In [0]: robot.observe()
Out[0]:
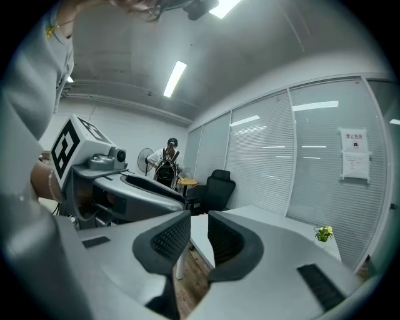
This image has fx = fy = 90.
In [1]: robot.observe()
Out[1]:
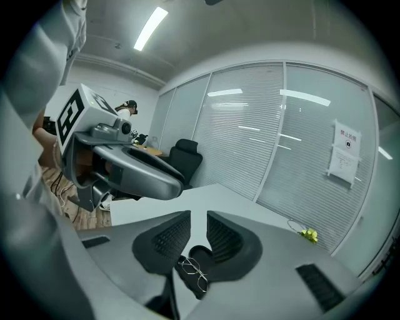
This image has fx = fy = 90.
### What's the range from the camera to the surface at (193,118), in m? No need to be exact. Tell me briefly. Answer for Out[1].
Somewhere near 1.4 meters.

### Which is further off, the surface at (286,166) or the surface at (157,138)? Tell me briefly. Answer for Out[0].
That's the surface at (157,138).

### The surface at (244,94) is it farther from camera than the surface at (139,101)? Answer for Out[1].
No

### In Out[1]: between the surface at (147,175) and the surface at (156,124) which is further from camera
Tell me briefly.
The surface at (156,124) is further.

